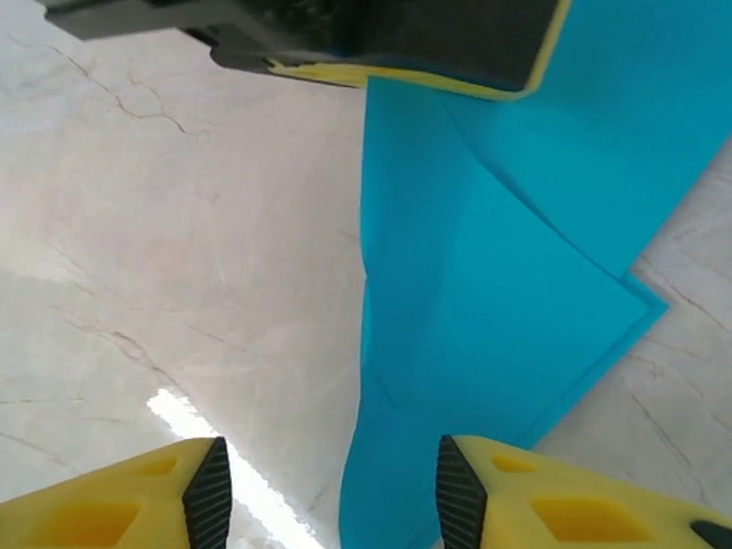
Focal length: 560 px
Operator: how far away is the surface at (332, 482) from the surface at (692, 255)
(Unit: millimetres) Answer in JSON.
Robot: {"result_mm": 99}
Operator: Which is at less depth: the surface at (9, 332) or the surface at (270, 536)? Answer in JSON.
Robot: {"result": "surface at (270, 536)"}
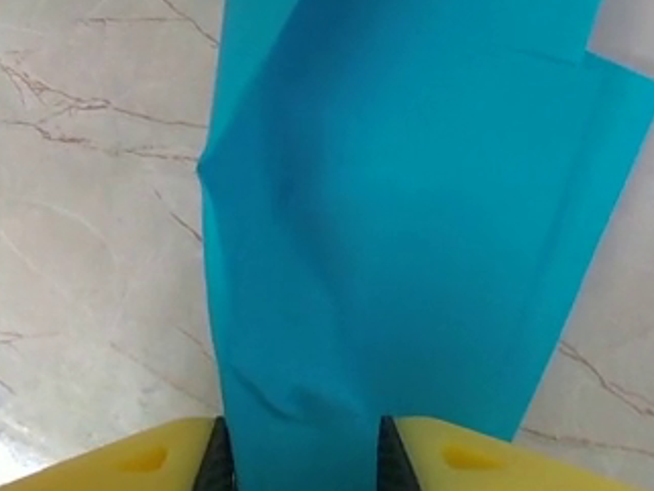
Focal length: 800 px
Operator: how far away is the surface at (214, 161) from the surface at (335, 123)
(Unit: millimetres) Answer in JSON.
Robot: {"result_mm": 17}
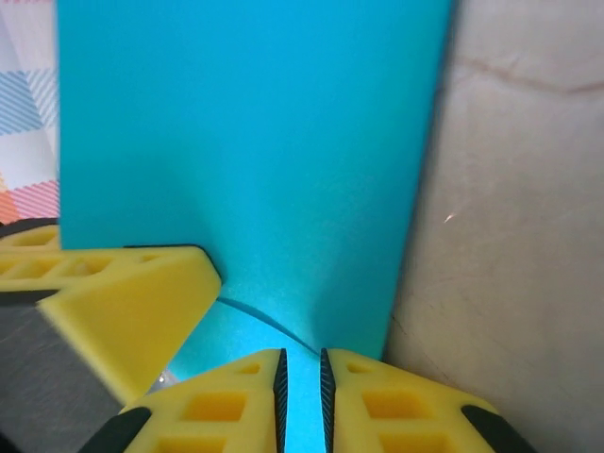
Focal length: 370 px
Operator: how far away is the surface at (257, 20) from the surface at (254, 408)
(Unit: millimetres) Answer in JSON.
Robot: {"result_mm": 69}
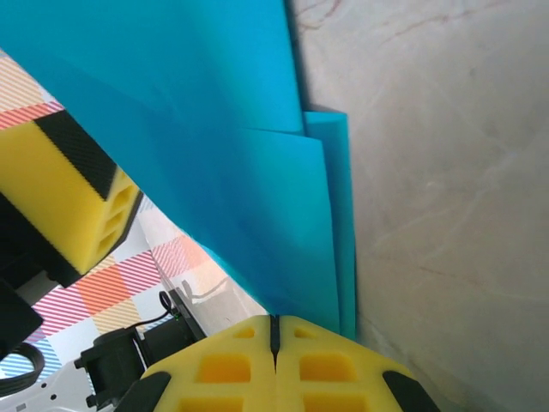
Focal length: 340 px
Operator: how far away is the surface at (244, 305) from the surface at (256, 396)
(Unit: millimetres) Answer in JSON.
Robot: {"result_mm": 134}
